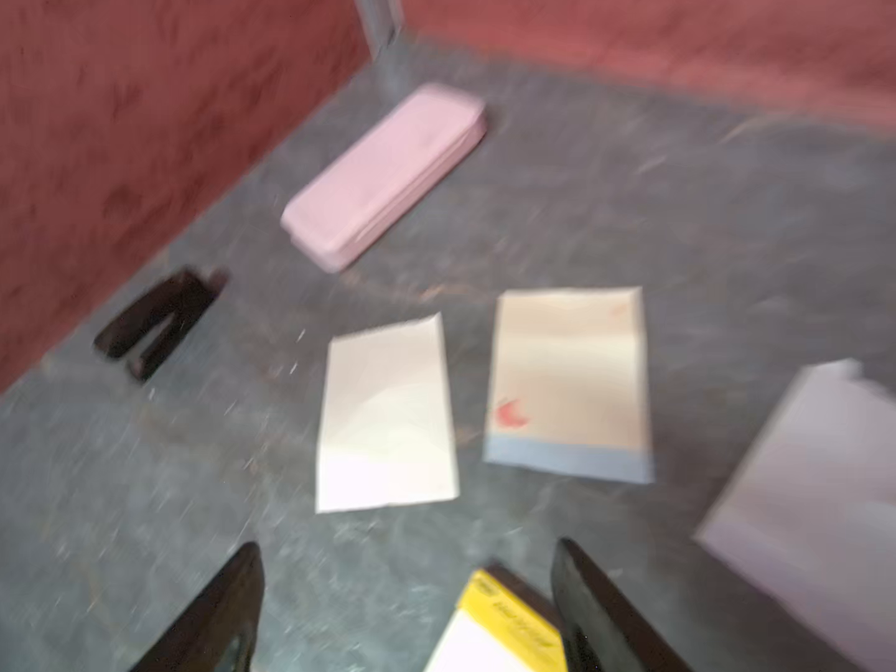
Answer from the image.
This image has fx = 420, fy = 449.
How much must you move, and which ways, to put your fingers on the pink case at [373, 184]? -> Left: 2.9 cm, up: 2.8 cm and forward: 33.9 cm
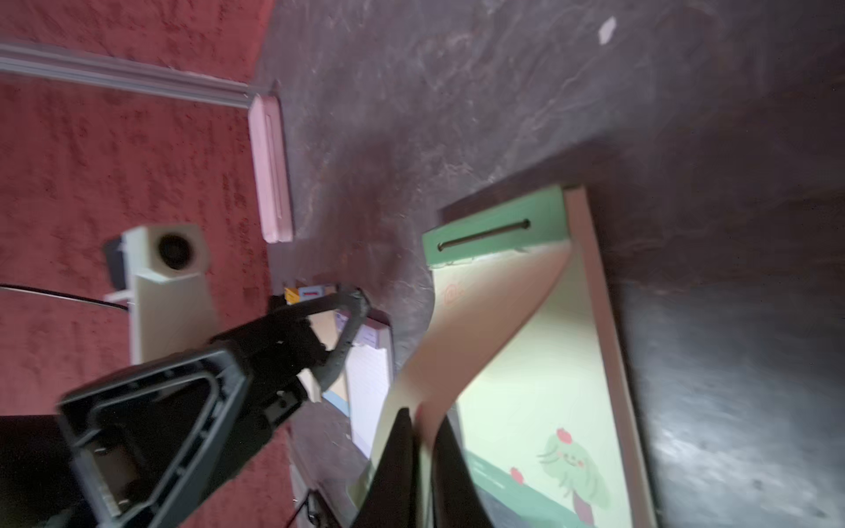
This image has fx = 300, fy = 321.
How much must you move, and which ways, to put your fingers on the green strip at [538, 207]? -> Right: 4.7 cm, up: 5.2 cm and forward: 5.0 cm
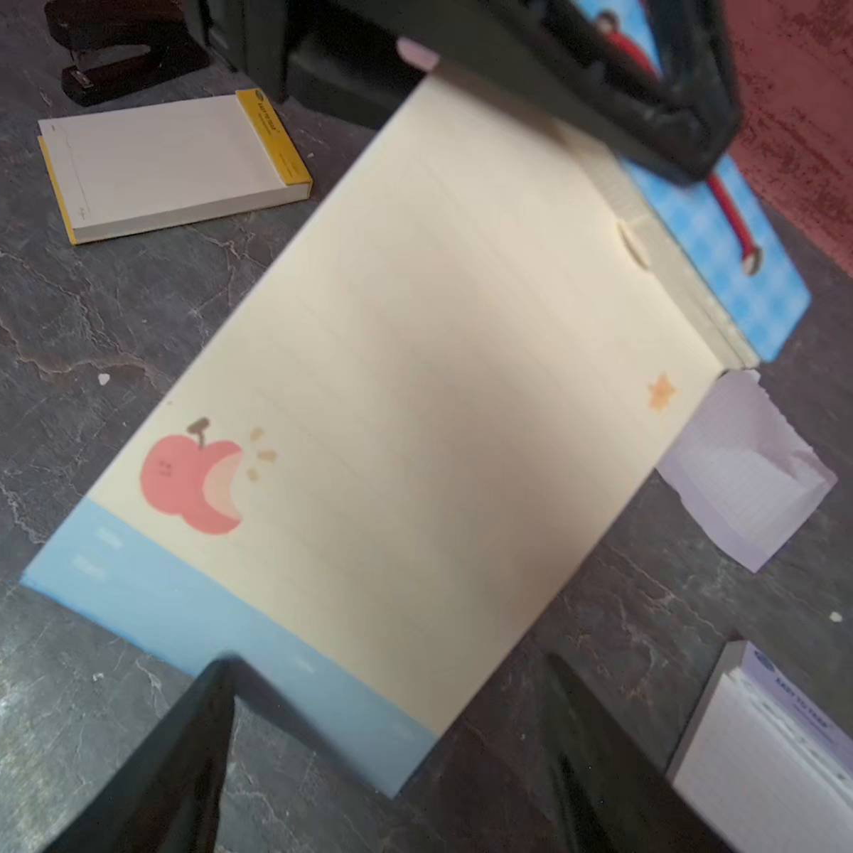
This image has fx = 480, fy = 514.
How much must you move, and which ways, to put your fingers on the black stapler at [128, 40]? -> Left: 17.1 cm, up: 15.6 cm and forward: 32.8 cm
